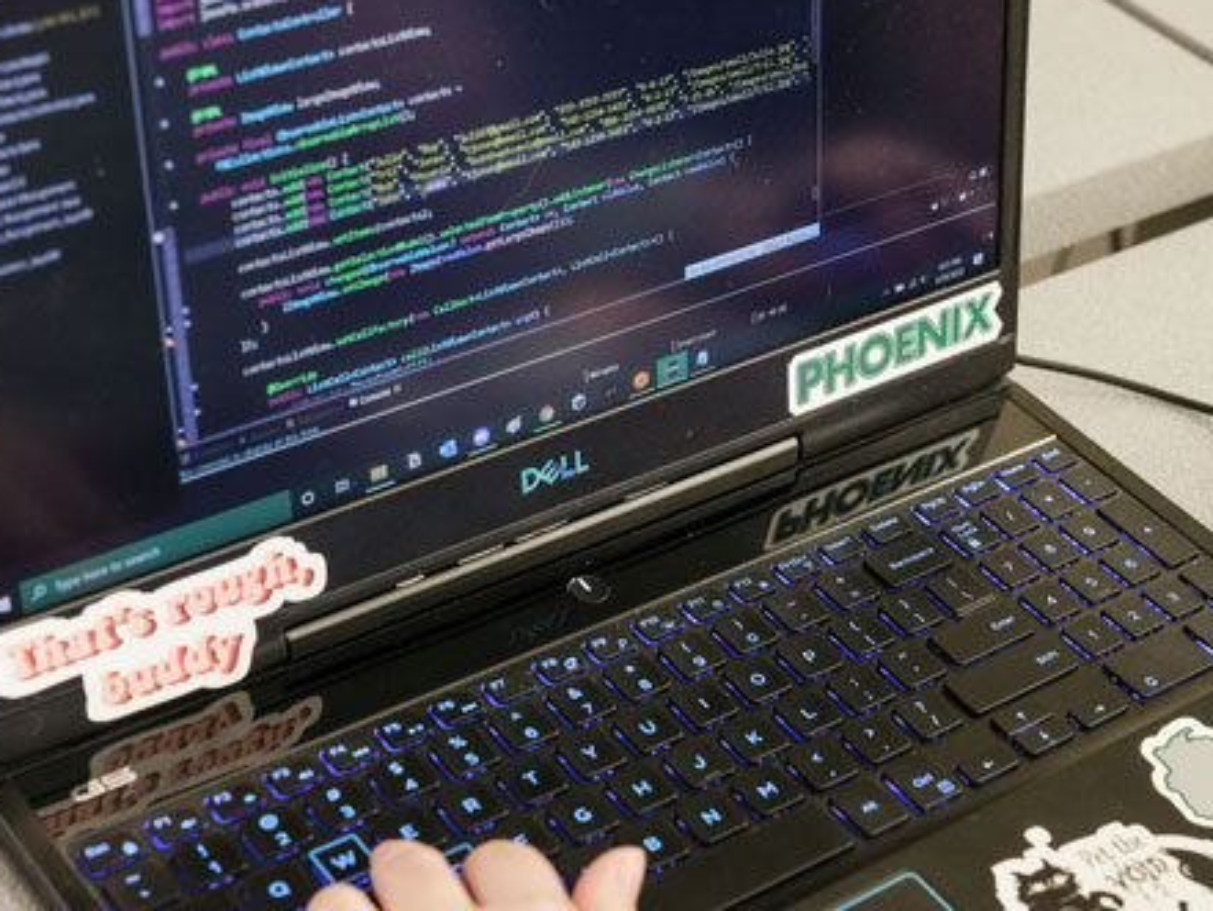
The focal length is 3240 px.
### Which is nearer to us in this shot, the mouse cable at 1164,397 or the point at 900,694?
point at 900,694

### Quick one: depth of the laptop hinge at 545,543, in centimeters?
101.1

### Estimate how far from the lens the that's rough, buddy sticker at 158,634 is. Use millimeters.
943

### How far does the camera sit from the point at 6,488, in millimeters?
900

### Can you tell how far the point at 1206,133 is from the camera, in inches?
50.6

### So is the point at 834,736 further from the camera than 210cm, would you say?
No.

